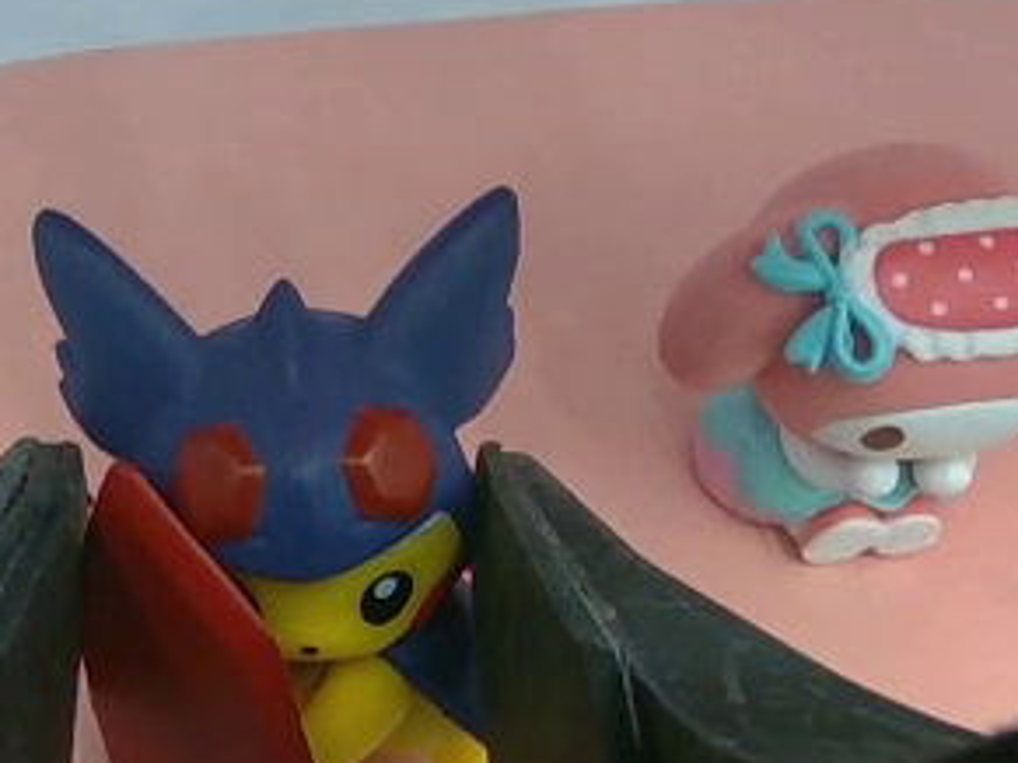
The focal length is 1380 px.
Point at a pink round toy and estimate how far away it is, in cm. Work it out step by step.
Location: (904, 313)
Edge pixels: (774, 198), (1012, 440)
Size in pixels = sqrt((1012 - 774)^2 + (440 - 198)^2) = 339 px
True size: about 4.0 cm
Distance = focal length * true size / size in pixels = 1380 * 4.0 / 339 = 16.3 cm
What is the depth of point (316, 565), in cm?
12.6
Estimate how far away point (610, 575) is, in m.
0.105
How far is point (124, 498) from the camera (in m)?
0.129
